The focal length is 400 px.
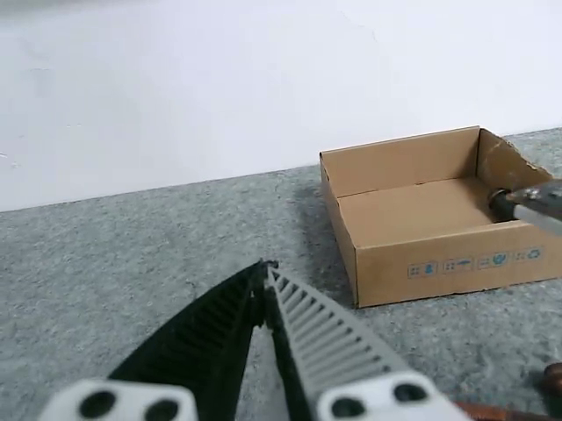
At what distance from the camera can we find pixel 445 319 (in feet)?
0.825

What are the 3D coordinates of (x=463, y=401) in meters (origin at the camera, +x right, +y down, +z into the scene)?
(0.094, 0.100, 0.207)

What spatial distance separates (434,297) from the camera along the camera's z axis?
267mm

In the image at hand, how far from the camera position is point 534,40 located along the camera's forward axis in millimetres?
407

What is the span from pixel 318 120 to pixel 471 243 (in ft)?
0.814

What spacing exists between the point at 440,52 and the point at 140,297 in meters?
0.373

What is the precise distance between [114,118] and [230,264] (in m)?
0.222

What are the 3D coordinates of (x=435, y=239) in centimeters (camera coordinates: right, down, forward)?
(9.1, 1.8, 23.4)

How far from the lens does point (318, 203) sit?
0.397 metres

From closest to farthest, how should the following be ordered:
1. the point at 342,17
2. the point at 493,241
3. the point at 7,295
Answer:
1. the point at 493,241
2. the point at 7,295
3. the point at 342,17

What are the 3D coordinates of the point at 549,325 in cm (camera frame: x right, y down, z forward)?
(15.9, 6.9, 23.6)

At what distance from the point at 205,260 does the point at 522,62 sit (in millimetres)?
385

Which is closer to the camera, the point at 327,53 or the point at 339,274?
the point at 339,274

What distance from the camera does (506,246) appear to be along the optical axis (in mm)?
240

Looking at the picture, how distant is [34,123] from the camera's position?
431 mm

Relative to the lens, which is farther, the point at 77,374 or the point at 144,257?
the point at 144,257

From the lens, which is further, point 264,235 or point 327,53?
point 327,53

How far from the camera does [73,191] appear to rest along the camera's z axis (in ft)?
1.552

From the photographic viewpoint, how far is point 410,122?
44.7 centimetres

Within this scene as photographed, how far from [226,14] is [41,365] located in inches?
13.23

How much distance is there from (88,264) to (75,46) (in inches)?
8.54

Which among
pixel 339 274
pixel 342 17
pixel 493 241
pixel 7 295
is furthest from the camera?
pixel 342 17

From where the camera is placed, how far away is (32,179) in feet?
1.520
